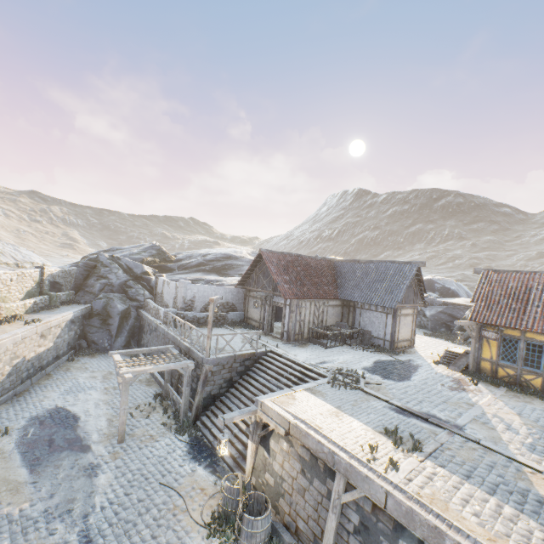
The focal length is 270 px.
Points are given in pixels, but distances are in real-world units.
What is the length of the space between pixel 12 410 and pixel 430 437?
59.8 feet

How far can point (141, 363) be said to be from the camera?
12633mm

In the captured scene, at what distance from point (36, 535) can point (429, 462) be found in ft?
36.0

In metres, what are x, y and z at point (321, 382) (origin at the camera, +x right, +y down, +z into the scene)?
(2.16, 4.81, 11.80)

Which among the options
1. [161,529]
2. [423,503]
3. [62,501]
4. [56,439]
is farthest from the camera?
[56,439]

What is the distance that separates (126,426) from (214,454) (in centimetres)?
467

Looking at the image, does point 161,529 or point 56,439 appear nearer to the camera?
point 161,529

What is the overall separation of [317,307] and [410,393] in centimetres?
838

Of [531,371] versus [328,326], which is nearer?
[531,371]

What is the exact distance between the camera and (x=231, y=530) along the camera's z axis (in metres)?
8.14

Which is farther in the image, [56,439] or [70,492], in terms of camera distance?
[56,439]

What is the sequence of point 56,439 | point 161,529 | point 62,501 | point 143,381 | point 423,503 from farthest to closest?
1. point 143,381
2. point 56,439
3. point 62,501
4. point 161,529
5. point 423,503

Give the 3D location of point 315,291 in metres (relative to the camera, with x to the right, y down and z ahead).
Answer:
(3.09, 1.35, 19.22)

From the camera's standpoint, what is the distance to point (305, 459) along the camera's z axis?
319 inches

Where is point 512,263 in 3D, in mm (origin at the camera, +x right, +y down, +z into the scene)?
(58140, -2153, 65625)

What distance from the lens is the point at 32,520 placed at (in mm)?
8008

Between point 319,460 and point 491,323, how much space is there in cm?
1183

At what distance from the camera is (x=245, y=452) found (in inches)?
431

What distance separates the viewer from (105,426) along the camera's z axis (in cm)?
1268

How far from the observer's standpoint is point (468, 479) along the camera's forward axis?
6695 mm

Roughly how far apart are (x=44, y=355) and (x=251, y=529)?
55.6ft

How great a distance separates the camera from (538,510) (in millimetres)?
5949

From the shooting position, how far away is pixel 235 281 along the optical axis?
86.3 ft
